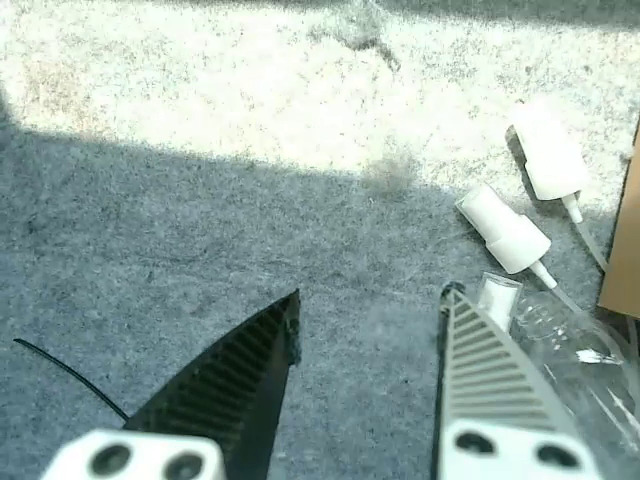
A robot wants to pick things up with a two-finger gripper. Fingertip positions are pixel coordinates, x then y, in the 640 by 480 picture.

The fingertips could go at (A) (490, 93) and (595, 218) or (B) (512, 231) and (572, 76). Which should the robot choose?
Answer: A

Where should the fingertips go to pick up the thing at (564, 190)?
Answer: [[496, 166], [588, 141]]

